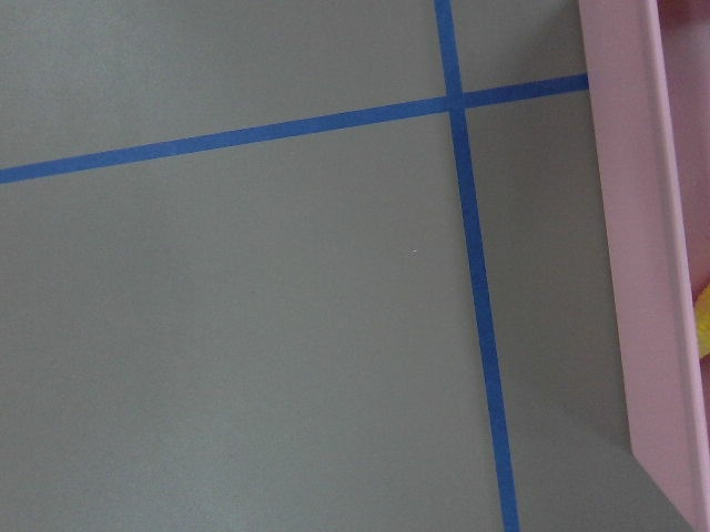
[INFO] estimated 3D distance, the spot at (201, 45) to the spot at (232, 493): 30.4 centimetres
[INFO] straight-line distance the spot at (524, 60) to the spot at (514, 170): 6.9 centimetres
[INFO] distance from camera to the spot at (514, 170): 32.6 centimetres
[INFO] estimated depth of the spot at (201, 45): 34.3 centimetres
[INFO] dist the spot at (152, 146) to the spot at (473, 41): 22.1 centimetres
